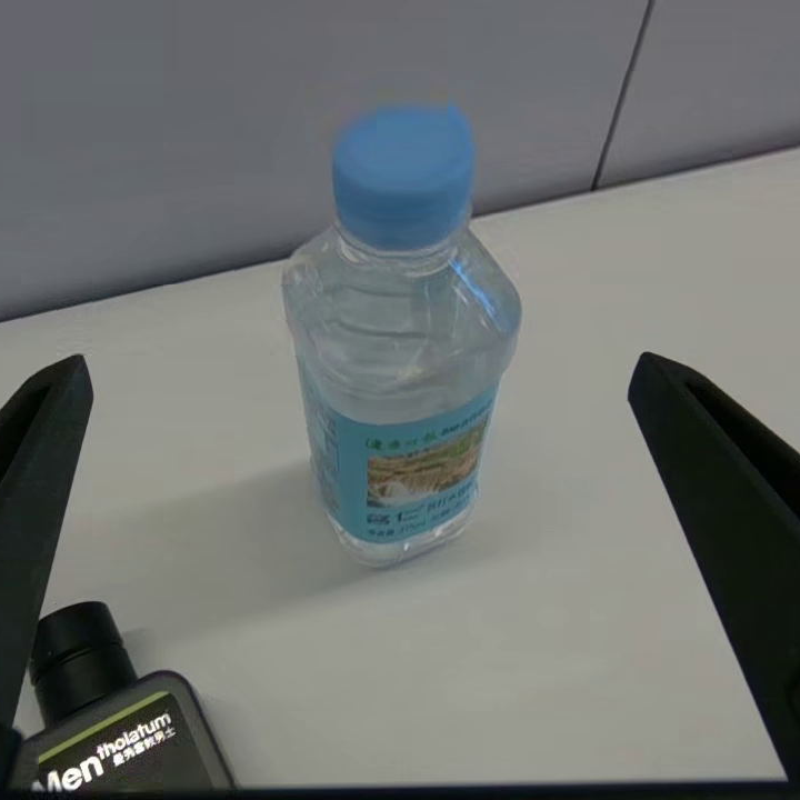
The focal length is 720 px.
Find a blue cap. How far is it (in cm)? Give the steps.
Pixel: (401, 170)
Endpoints: (402, 107), (405, 249)
Size in pixels = √((405 - 402)² + (249 - 107)²) = 142 px
Physical size ≈ 3.2 cm
Distance = focal length · physical size / size in pixels = 720 · 3.2 / 142 = 16.2 cm
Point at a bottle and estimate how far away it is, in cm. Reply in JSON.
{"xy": [397, 287], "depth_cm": 17.2}
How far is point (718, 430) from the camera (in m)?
0.099
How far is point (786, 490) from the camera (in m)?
0.090
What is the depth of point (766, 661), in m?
0.086
